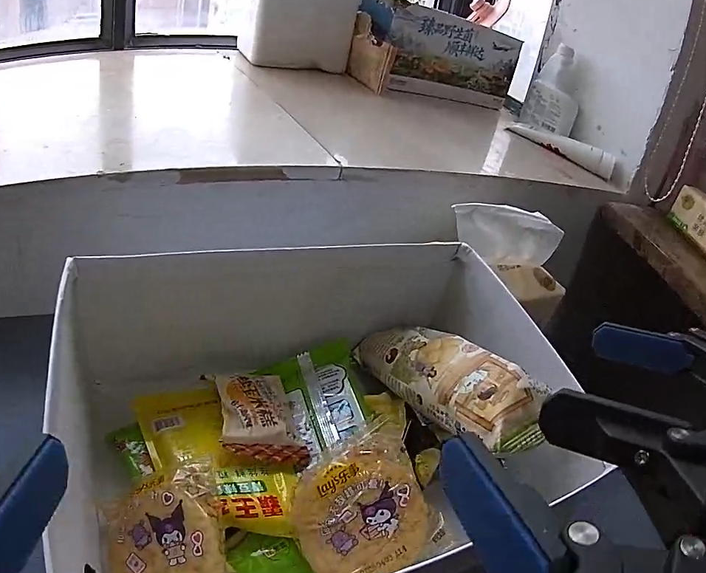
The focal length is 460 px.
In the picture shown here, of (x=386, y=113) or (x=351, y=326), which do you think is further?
(x=386, y=113)

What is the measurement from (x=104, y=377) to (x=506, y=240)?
35.9 centimetres

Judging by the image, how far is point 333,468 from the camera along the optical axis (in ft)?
0.79

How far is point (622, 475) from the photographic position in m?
0.36

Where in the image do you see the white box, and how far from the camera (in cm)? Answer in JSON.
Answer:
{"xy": [266, 297], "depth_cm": 30.3}

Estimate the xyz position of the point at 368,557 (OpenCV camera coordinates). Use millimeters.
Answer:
(15, 150, 222)

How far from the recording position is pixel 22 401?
26.4cm

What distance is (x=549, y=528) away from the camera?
0.245 ft

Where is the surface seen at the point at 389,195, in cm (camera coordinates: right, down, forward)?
(3.7, -8.7, 43.3)

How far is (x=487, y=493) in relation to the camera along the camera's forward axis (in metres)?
0.09

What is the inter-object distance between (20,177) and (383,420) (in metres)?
0.32

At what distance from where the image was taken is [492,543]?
8.4cm

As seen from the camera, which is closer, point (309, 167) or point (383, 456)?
point (383, 456)

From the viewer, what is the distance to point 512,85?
867 millimetres

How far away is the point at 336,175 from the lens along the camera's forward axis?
0.40 metres

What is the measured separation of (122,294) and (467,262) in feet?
0.83

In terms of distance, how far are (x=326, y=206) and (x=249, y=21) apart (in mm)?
450

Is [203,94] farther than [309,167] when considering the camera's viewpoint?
Yes
